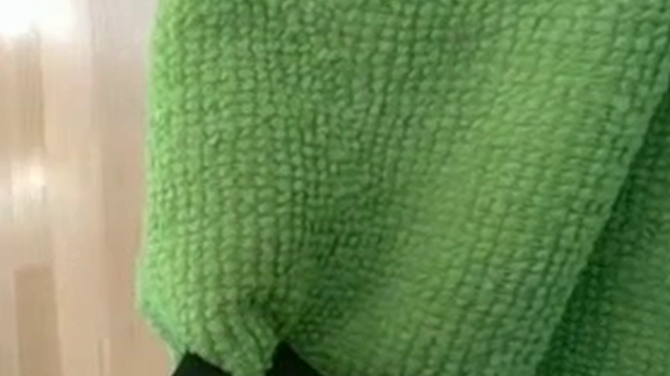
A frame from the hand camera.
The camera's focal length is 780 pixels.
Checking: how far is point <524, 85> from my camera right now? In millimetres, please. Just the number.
103
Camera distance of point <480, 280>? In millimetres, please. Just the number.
102
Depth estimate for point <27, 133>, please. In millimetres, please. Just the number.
293
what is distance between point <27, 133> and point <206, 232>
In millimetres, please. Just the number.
220
